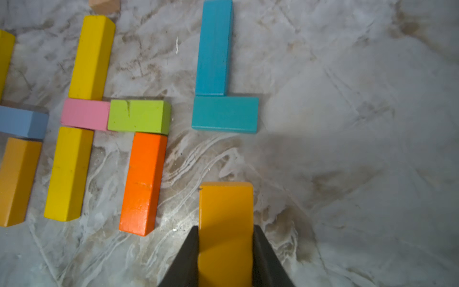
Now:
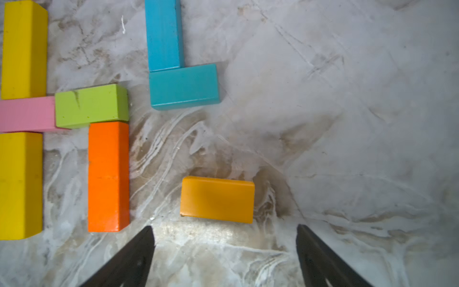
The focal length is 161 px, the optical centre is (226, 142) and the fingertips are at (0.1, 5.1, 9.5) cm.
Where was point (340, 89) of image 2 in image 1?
[386, 143]
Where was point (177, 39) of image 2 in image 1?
[225, 69]
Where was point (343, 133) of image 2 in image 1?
[382, 190]
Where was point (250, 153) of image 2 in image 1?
[278, 189]
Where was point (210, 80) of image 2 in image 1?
[251, 112]
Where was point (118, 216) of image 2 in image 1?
[146, 222]
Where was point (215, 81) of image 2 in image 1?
[255, 115]
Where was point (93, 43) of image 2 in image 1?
[149, 58]
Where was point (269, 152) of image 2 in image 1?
[298, 192]
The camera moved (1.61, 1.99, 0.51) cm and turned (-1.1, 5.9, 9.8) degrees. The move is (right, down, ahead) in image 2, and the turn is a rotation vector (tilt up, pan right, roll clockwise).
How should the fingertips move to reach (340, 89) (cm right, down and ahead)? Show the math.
In image 1: (386, 143)
Lens distortion: small, but non-square pixels can throw off triangulation
Estimated depth ~ 14.1 cm
Right of the camera ~ 10.0 cm
Down from the camera ~ -4.4 cm
Offset = (right, down, depth) - fingertips = (10.0, -4.4, 14.1) - (0.1, 5.1, 9.5) = (9.9, -9.5, 4.6) cm
Between the fingers? no
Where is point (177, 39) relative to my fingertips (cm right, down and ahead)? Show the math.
In image 1: (225, 69)
Lens distortion: small, but non-square pixels can throw off triangulation
Estimated depth ~ 14.0 cm
Right of the camera ~ -4.2 cm
Down from the camera ~ -8.3 cm
Offset = (right, down, depth) - fingertips = (-4.2, -8.3, 14.0) - (0.1, 5.1, 9.5) = (-4.3, -13.4, 4.5) cm
Between the fingers? no
